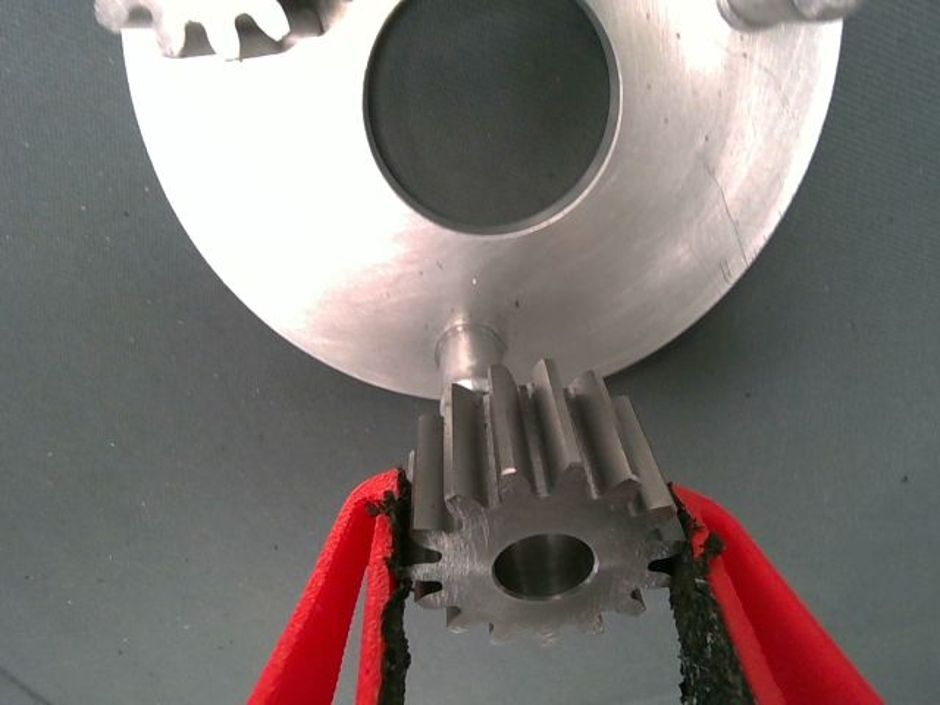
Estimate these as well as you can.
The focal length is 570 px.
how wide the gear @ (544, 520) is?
I'd estimate 3.5 centimeters.
